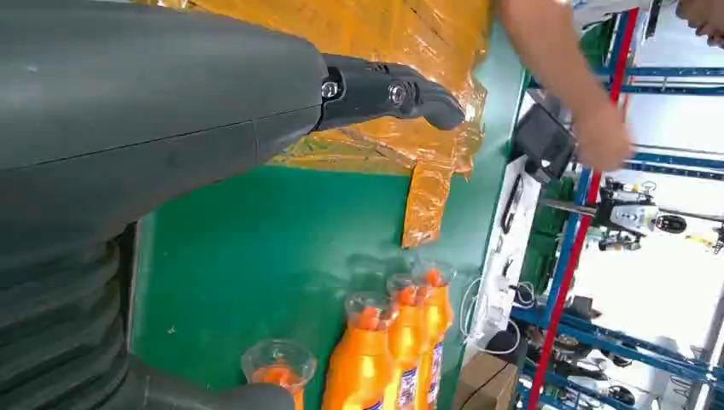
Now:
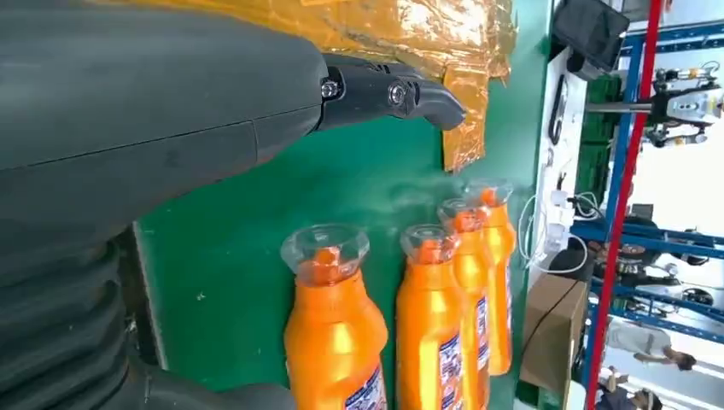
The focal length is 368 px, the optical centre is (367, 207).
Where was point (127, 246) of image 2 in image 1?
[129, 282]
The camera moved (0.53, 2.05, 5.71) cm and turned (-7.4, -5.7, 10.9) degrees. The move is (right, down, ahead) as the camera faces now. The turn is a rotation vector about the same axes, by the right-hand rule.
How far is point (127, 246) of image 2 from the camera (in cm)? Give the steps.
Same point in image 1: (129, 282)
Lens distortion: small
Without the rotation = (129, 282) rotated by (7.4, 5.7, -10.9) degrees = (195, 268)
Parallax in x = 195 - 127 = 68 px
Pixels from centre = 195 - 367 = -172 px
Depth = (focal length * move right - pixels from centre * move ahead) / parallax = (368 * 0.53 - (-172) * 5.71) / 68 = (195.04 - (-982.12)) / 68 = 1177.16 / 68 = 17.3 cm
